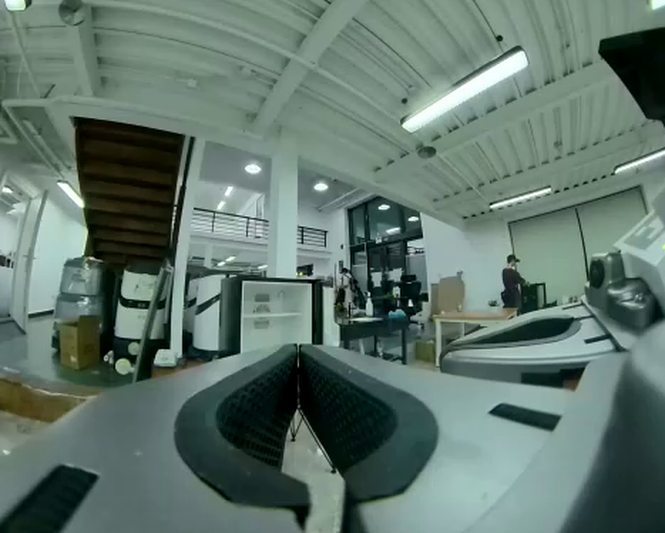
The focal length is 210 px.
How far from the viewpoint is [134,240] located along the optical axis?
3898mm

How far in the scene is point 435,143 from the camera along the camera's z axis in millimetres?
3951

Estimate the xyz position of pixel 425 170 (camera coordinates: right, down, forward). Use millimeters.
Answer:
(2511, -2462, 5247)

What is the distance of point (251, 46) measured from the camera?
5.811 feet

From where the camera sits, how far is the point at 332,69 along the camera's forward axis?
231.4cm

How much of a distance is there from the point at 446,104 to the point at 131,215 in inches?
251.24

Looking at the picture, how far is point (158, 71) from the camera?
170.4cm

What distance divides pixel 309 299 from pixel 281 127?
3.38 meters

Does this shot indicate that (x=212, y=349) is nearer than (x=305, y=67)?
No

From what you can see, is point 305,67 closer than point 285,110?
Yes

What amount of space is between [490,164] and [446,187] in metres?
1.56

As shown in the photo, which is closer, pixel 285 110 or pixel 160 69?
pixel 160 69

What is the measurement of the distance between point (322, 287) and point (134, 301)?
12.218ft

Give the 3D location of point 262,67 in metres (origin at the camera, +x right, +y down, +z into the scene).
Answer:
(-0.866, -2.734, 2.128)

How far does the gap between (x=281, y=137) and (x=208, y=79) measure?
1629 mm

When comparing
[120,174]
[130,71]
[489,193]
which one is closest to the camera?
[130,71]

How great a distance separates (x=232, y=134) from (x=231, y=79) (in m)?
0.95

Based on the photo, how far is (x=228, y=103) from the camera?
8.772 ft

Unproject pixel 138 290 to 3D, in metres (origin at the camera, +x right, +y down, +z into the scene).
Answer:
(-3.530, 0.543, 3.040)

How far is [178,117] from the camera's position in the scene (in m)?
2.32

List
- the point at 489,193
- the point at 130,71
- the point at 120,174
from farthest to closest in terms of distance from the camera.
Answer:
the point at 489,193
the point at 120,174
the point at 130,71

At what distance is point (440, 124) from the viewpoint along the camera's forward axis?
3.51m

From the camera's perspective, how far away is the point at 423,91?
2.75 meters
